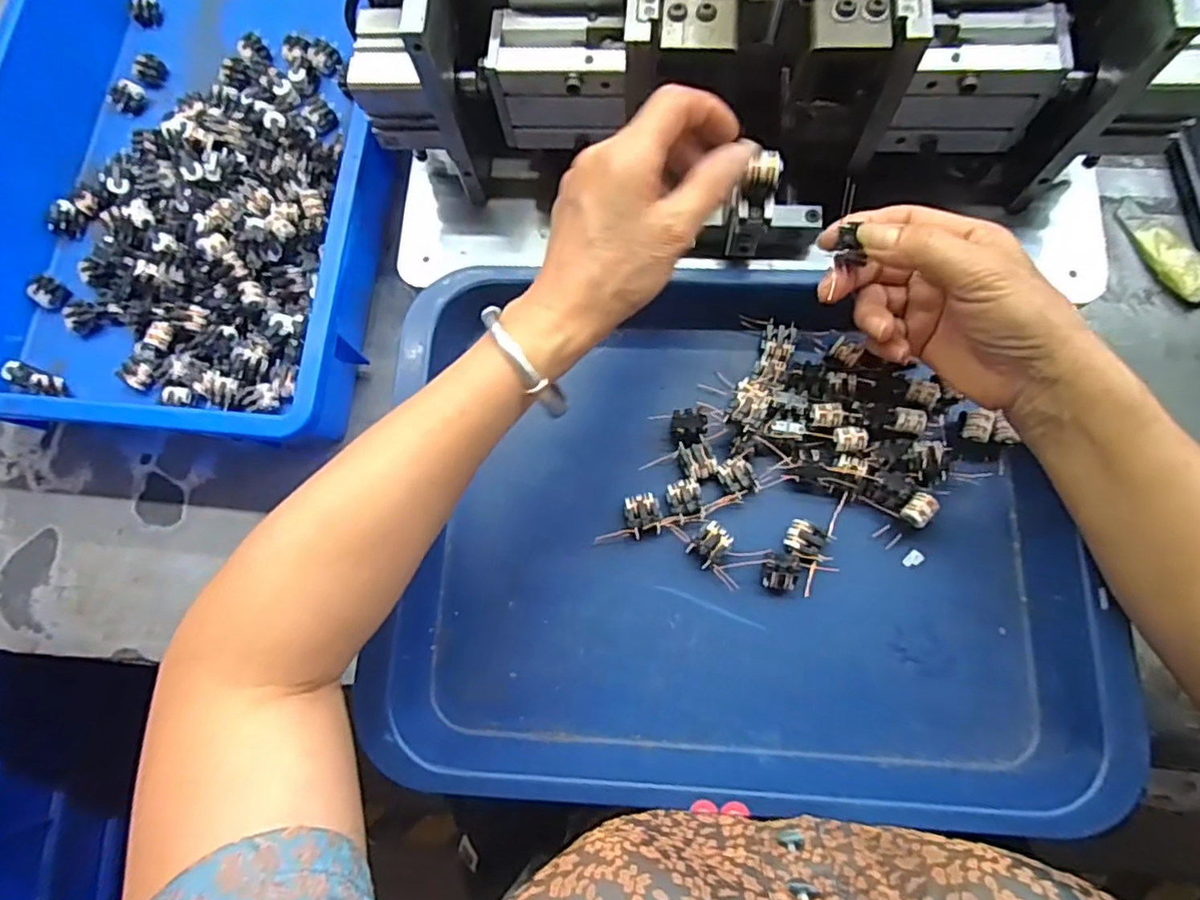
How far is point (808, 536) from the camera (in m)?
0.36
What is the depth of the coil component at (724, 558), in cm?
36.5
